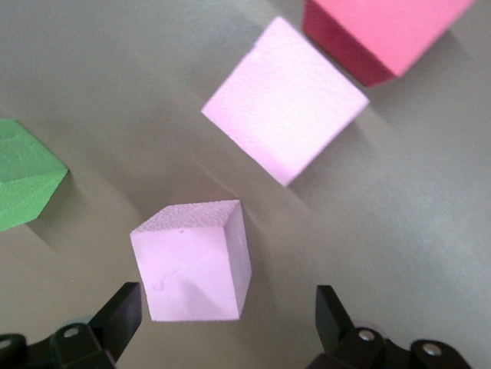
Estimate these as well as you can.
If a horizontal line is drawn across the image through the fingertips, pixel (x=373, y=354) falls below it.
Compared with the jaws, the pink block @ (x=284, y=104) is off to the right.
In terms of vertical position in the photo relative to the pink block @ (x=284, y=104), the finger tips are further down.
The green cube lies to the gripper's left.
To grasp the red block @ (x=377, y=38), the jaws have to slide right.
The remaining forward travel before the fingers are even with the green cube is 0.05 m.
